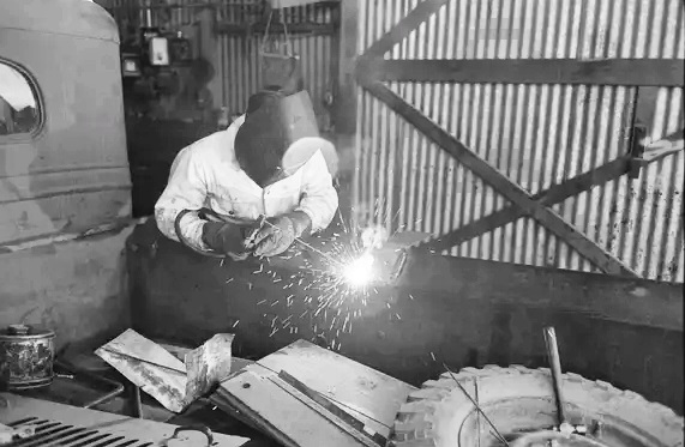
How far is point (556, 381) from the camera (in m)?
2.010
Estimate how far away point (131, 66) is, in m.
3.530
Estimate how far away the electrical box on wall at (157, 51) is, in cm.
355.9
